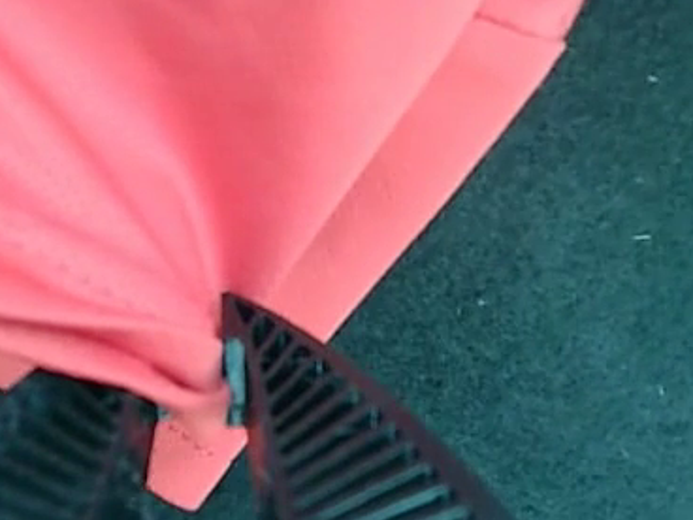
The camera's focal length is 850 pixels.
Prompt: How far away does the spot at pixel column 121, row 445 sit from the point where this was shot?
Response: 0.102m

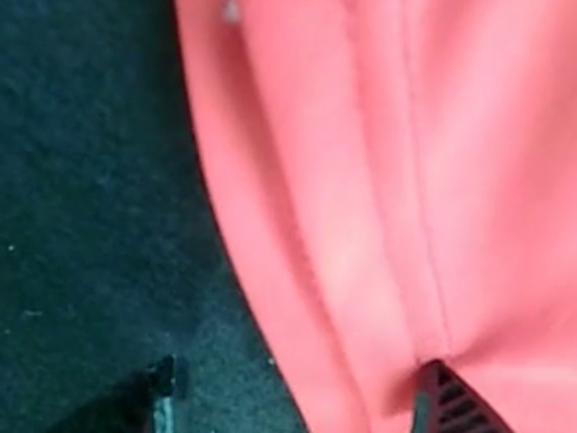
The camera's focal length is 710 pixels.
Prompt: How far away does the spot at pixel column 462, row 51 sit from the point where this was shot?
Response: 0.100m

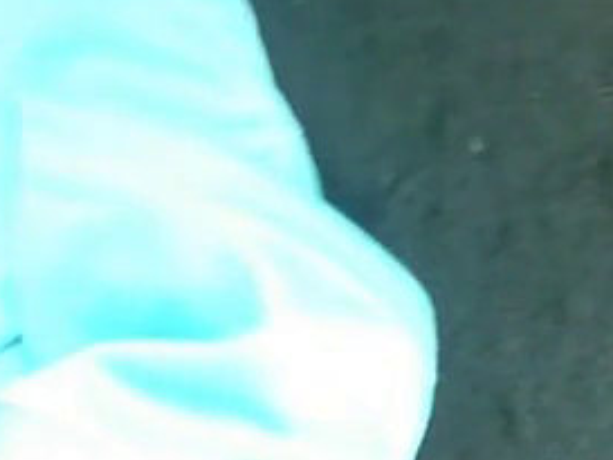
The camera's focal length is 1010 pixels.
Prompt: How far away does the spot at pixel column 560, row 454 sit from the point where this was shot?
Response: 0.232m

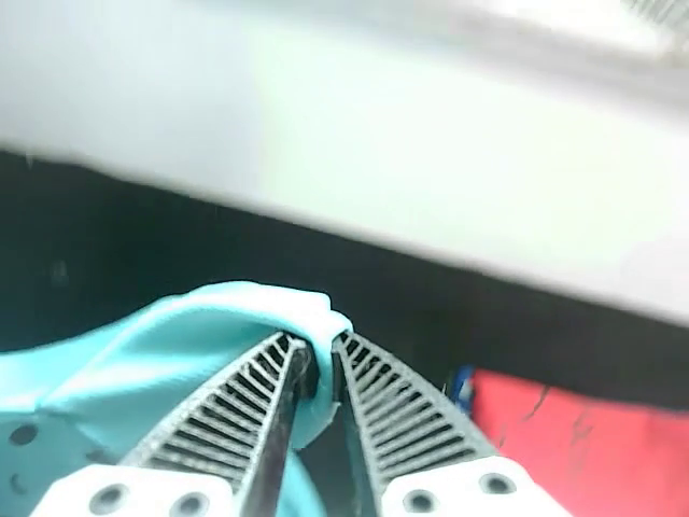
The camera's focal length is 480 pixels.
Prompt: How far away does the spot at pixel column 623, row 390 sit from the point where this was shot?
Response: 0.444m

